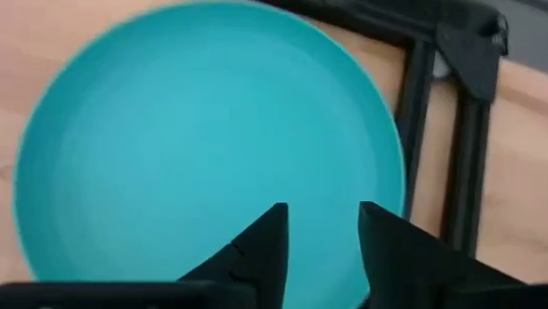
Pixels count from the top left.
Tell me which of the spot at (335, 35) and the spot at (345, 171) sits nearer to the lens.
Should be the spot at (345, 171).

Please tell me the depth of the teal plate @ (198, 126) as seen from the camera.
24.9 cm.

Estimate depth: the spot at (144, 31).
It's roughly 24.5 cm from the lens.

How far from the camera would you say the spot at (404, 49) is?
Depth: 28.4 cm.

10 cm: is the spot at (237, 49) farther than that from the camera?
yes

